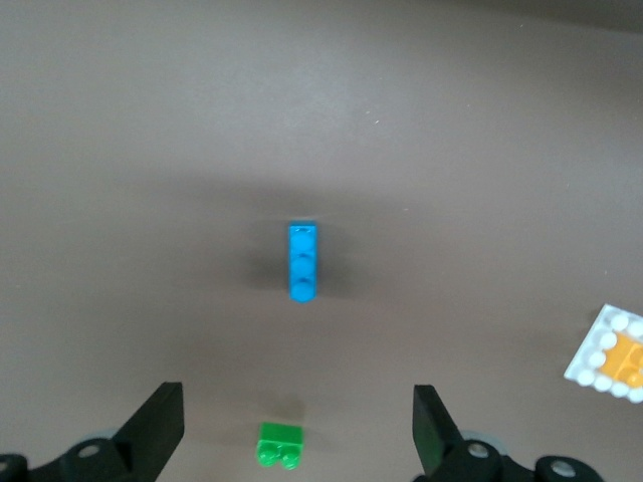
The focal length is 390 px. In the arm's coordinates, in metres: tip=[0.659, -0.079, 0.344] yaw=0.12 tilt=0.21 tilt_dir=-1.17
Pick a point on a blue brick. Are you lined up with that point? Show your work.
Blue brick: pixel (302, 231)
Spot straight below the gripper: (299, 215)
Gap right in the image ≈ 0.003 m
Gap up in the image ≈ -0.009 m
Image right, in the arm's axes = (cos(yaw), sin(yaw)) = (cos(0.12), sin(0.12)) = (0.993, 0.120)
Image up, in the arm's axes = (-sin(yaw), cos(yaw)) = (-0.120, 0.993)
Move = gap right × image right + gap up × image up = 0.003 × (0.993, 0.120) + (-0.009) × (-0.120, 0.993) = (0.004, -0.009) m
Target = tip + move = (0.659, -0.079) + (0.004, -0.009) = (0.663, -0.088) m
Length of the move = √(0.004² + (-0.009)²) = 0.010 m
Lined up (within 0.02 m)? 0.010 < 0.02, so yes
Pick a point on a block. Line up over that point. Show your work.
Block: pixel (279, 444)
Spot straight below the gripper: (299, 215)
Gap right in the image ≈ -0.041 m
Gap up in the image ≈ -0.317 m
Image right, in the arm's axes = (cos(yaw), sin(yaw)) = (cos(0.12), sin(0.12)) = (0.993, 0.120)
Image up, in the arm's axes = (-sin(yaw), cos(yaw)) = (-0.120, 0.993)
Move = gap right × image right + gap up × image up = -0.041 × (0.993, 0.120) + (-0.317) × (-0.120, 0.993) = (-0.003, -0.320) m
Target = tip + move = (0.659, -0.079) + (-0.003, -0.320) = (0.656, -0.399) m
Length of the move = √((-0.003)² + (-0.320)²) = 0.320 m
Lined up before the move (within 0.02 m)? 0.320 ≥ 0.02, so no
